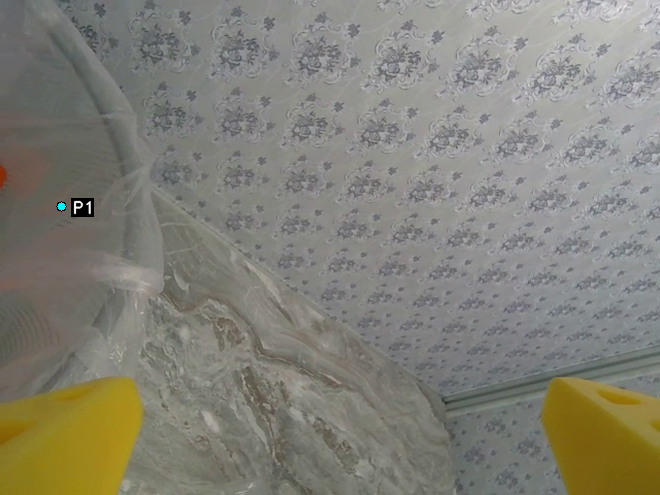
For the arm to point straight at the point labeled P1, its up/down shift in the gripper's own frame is 0.8 cm up.
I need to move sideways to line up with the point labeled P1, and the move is 13.1 cm to the left.
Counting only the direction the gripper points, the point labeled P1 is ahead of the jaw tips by 10.8 cm.
